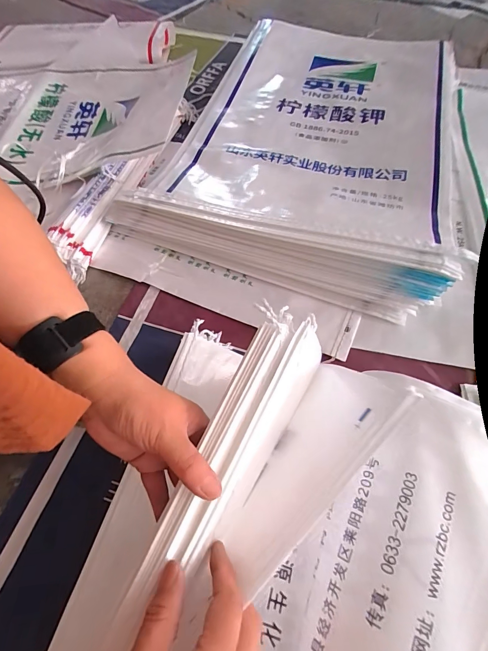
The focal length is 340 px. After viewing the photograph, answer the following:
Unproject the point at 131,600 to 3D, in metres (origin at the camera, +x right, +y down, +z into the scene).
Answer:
(-0.086, 0.209, 0.256)

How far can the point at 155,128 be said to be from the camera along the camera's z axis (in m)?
0.711

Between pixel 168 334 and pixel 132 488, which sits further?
pixel 168 334

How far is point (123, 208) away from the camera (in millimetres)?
609

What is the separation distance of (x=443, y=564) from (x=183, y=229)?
0.559 metres

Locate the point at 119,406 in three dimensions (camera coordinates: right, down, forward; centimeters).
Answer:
(-9.9, 6.4, 26.7)

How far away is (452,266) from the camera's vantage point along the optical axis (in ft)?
1.599

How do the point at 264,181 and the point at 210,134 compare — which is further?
the point at 210,134

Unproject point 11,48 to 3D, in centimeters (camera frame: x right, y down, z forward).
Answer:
(-69.5, -82.5, 100.1)

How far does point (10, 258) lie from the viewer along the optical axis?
10.46 inches

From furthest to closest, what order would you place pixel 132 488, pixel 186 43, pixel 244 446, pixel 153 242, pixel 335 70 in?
pixel 186 43, pixel 335 70, pixel 153 242, pixel 132 488, pixel 244 446

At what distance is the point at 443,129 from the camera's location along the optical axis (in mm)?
687

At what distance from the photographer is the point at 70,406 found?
9.15 inches

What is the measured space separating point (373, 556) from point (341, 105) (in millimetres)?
851

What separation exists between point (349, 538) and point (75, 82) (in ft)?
4.059

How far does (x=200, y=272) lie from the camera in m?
0.607

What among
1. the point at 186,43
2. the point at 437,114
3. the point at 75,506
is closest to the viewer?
the point at 75,506

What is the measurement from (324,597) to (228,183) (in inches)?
23.73

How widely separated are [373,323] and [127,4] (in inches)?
61.96

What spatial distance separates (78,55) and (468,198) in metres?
1.061

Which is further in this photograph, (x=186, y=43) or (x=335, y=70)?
(x=186, y=43)

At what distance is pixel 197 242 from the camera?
0.599m

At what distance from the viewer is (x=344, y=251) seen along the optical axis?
0.514m
